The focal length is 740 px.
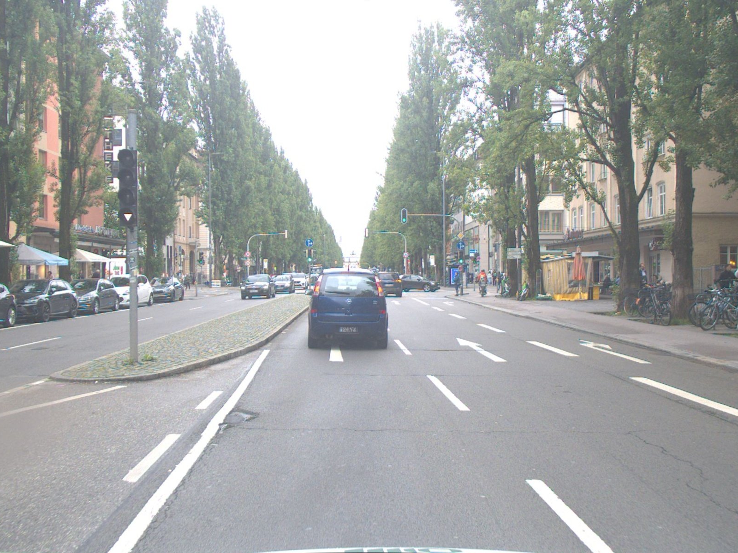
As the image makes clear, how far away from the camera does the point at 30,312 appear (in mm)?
25147

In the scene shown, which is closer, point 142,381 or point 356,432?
point 356,432

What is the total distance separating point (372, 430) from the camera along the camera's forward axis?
24.5 feet

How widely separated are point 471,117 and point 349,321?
38611 mm

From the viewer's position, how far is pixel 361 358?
45.3 ft

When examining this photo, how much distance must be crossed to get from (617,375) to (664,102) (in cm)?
1178

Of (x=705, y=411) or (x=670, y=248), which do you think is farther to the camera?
(x=670, y=248)

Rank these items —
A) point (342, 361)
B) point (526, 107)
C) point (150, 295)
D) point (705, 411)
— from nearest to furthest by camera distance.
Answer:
1. point (705, 411)
2. point (342, 361)
3. point (526, 107)
4. point (150, 295)

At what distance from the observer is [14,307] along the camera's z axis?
23.2 metres

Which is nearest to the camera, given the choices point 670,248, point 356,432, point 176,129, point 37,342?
point 356,432

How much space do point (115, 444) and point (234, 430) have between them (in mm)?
1146

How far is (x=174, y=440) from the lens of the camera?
685cm

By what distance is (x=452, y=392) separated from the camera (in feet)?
32.4

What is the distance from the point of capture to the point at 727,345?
16.0 meters

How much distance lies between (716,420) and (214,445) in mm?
5295

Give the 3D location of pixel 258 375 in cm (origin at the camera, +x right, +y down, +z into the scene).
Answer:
(-171, 146, 1151)

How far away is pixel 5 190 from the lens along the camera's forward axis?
3439cm

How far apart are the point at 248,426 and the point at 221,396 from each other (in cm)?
194

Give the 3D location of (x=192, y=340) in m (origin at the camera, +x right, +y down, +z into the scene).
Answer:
(-3.70, 1.29, 15.55)

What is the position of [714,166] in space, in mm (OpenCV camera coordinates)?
(8664, -2638, 18741)

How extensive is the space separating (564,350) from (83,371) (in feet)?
30.0

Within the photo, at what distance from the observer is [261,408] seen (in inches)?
335

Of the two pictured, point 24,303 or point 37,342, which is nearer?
point 37,342
